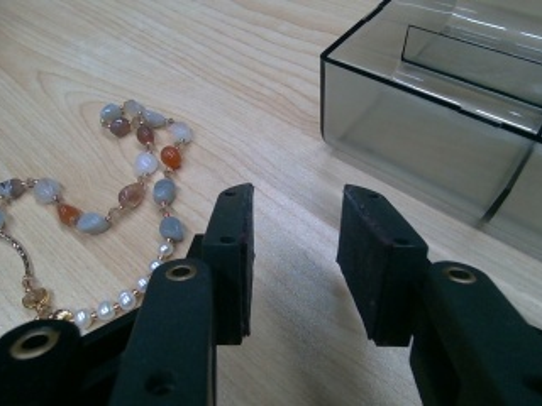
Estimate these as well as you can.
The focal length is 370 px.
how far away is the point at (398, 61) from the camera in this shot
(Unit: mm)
The camera is 171 mm from the point at (398, 61).

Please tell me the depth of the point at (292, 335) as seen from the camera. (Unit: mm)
107 mm.

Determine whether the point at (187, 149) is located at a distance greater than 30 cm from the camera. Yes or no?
no

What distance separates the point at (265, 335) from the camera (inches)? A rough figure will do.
Estimated at 4 in.

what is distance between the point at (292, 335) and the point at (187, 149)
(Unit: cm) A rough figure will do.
The distance is about 9 cm.

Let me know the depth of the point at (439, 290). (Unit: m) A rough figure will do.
Looks like 0.06 m.

